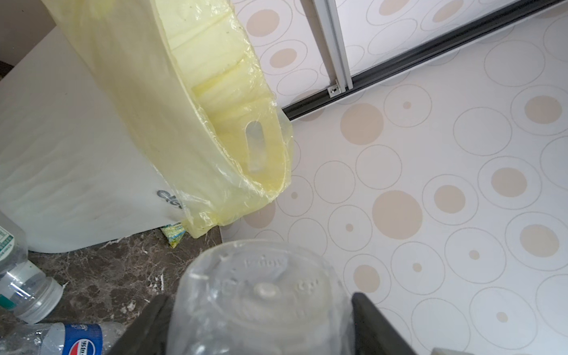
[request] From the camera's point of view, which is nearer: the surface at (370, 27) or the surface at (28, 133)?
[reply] The surface at (28, 133)
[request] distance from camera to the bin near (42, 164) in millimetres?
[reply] 213 mm
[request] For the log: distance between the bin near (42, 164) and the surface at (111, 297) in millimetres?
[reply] 250 mm
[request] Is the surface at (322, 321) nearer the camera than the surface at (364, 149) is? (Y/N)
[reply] Y
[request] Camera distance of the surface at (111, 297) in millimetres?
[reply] 388 mm
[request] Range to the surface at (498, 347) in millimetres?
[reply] 596 mm
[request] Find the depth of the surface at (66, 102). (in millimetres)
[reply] 191 mm
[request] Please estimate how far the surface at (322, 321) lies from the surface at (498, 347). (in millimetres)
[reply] 701 mm
